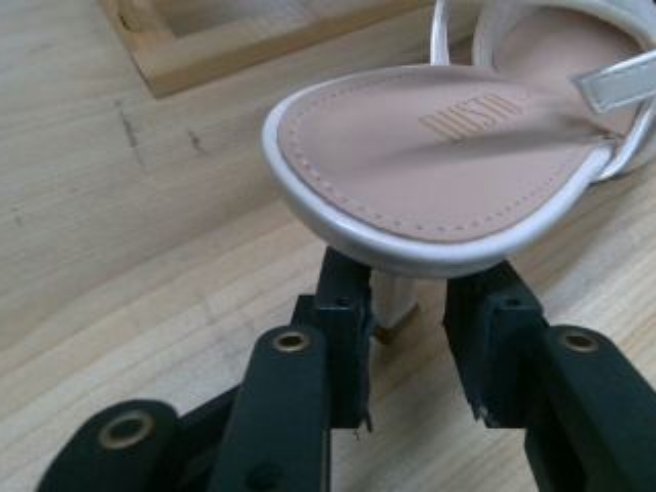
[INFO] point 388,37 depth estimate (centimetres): 21
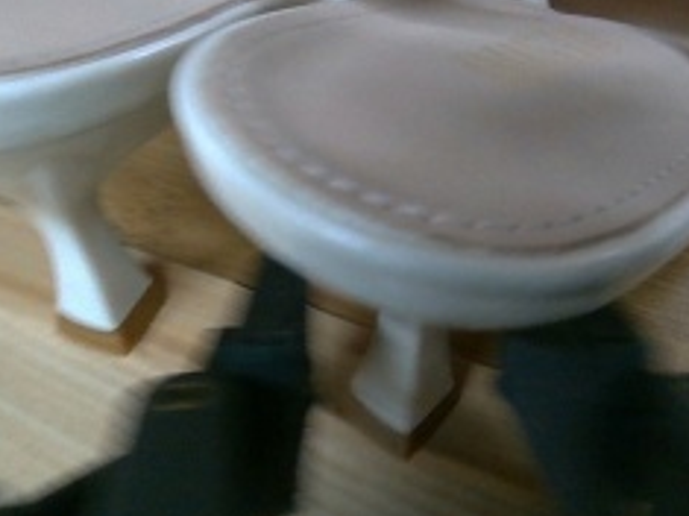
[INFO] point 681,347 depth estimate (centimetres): 12
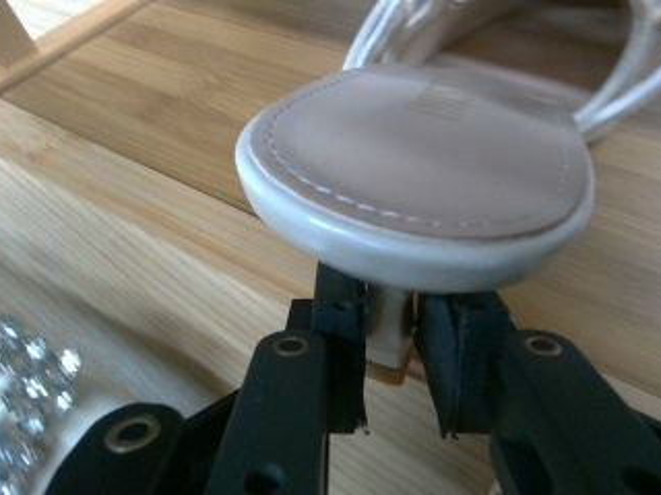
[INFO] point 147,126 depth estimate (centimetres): 19
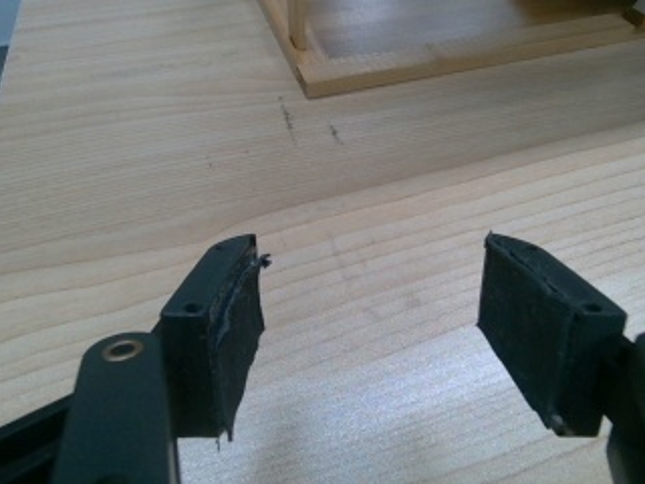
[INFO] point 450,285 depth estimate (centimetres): 17
